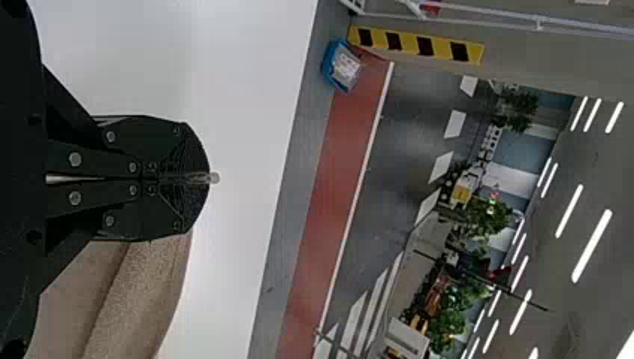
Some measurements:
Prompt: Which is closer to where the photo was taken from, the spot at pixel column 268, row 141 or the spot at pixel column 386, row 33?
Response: the spot at pixel column 268, row 141

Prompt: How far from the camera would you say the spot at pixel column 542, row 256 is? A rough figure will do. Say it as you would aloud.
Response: seven hundred eighty-seven centimetres

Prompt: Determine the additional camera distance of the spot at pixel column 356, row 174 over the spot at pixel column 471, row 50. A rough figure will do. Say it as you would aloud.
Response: one hundred thirty-five centimetres

